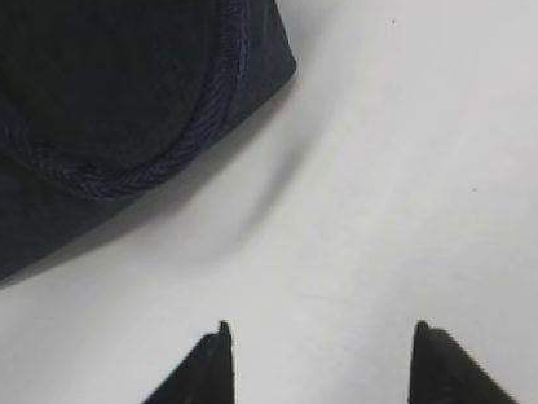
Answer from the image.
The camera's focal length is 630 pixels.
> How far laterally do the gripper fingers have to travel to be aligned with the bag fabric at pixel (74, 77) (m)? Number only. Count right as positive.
-0.080
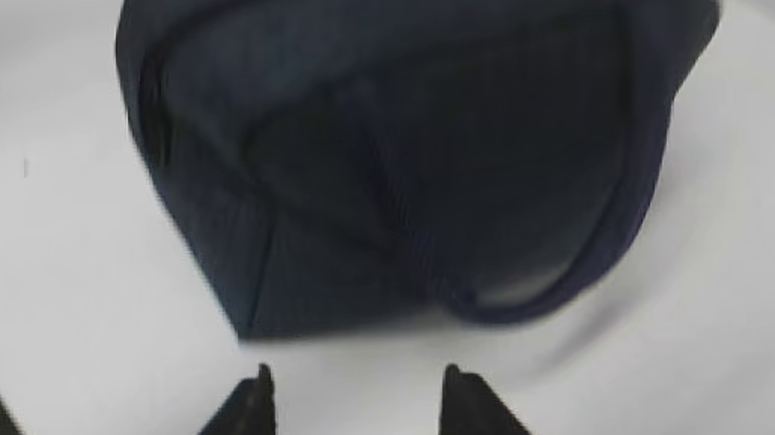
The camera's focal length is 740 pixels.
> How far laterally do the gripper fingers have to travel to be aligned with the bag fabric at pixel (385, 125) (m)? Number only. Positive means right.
0.012
